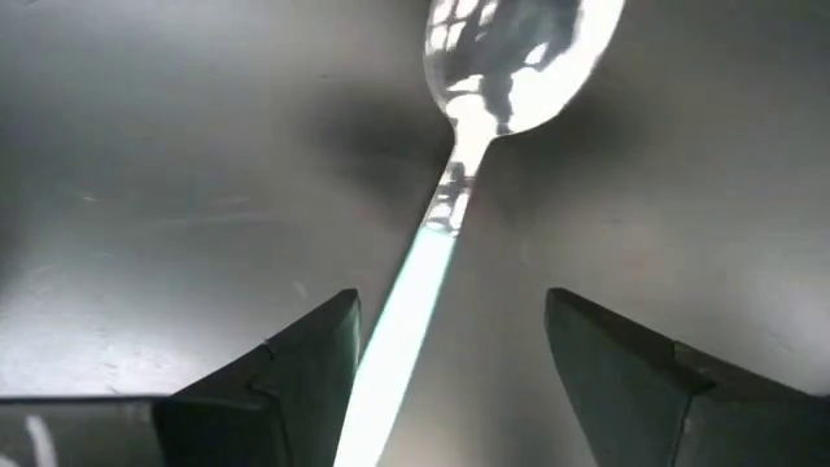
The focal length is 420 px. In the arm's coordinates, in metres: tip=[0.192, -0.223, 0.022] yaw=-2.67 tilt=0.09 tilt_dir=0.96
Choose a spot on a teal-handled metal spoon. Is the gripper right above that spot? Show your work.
Teal-handled metal spoon: pixel (446, 213)
Spot straight below the gripper: (456, 255)
Gap right in the image ≈ -0.003 m
Gap up in the image ≈ 0.015 m
Image right, in the arm's axes = (cos(yaw), sin(yaw)) = (cos(-2.67), sin(-2.67)) = (-0.891, -0.454)
Image up, in the arm's axes = (-sin(yaw), cos(yaw)) = (0.454, -0.891)
Move = gap right × image right + gap up × image up = -0.003 × (-0.891, -0.454) + 0.015 × (0.454, -0.891) = (0.009, -0.012) m
Goal = tip + move = (0.192, -0.223) + (0.009, -0.012) = (0.201, -0.235) m
Distance to move = √(0.009² + (-0.012)²) = 0.015 m
Lined up (within 0.02 m)? 0.015 < 0.02, so yes
